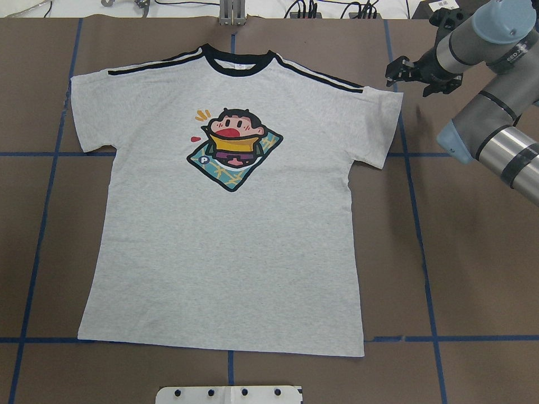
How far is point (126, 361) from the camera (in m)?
0.740
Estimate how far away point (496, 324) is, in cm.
77.7
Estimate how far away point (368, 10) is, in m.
1.113
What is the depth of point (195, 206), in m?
0.852
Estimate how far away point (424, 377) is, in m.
0.737
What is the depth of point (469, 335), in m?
0.766
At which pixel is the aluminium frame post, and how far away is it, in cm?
(232, 12), 99.2 cm
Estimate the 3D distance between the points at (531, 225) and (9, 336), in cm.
110.1
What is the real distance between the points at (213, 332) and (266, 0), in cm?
98.7
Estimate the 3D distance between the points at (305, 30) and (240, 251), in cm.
61.8
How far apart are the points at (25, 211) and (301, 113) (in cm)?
65.7
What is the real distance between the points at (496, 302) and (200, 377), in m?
0.606
